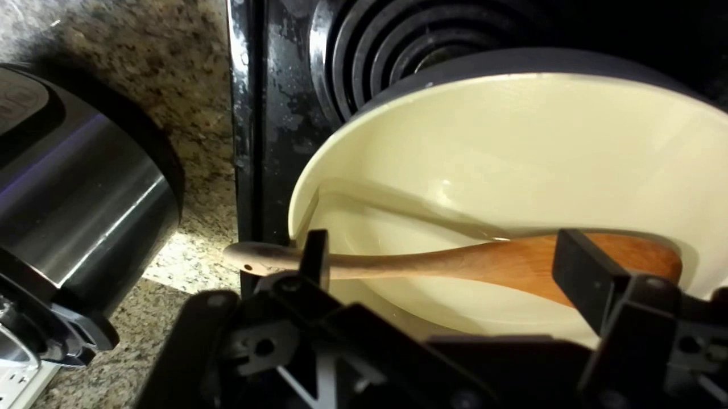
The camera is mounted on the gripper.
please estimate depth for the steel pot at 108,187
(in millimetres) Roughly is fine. 356
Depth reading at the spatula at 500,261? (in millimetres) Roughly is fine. 285
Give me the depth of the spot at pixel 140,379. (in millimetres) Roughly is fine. 580
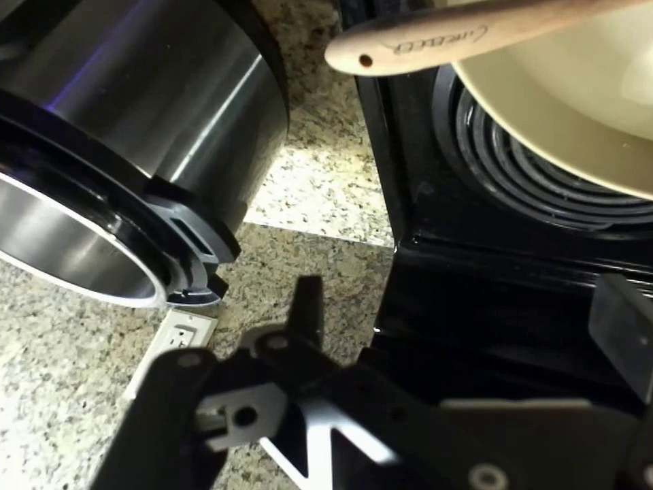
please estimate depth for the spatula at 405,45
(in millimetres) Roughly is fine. 195
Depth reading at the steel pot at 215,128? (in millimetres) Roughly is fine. 342
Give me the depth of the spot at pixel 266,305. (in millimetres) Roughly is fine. 624
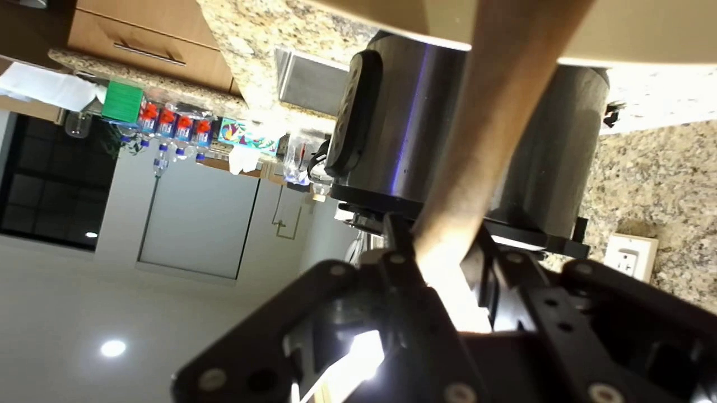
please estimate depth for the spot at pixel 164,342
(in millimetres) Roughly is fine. 5050
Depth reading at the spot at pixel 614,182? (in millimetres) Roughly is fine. 582
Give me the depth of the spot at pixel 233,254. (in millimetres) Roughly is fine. 5308
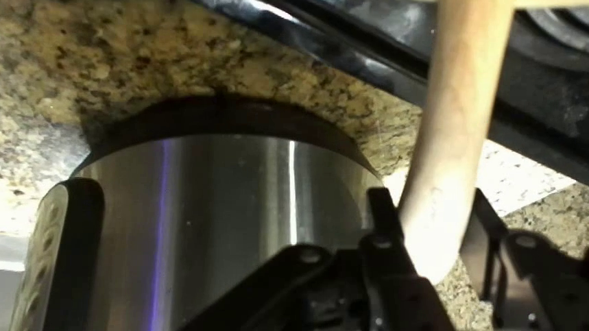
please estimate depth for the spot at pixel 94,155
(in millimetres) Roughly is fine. 314
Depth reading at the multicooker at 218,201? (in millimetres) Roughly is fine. 273
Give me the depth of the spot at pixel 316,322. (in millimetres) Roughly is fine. 118
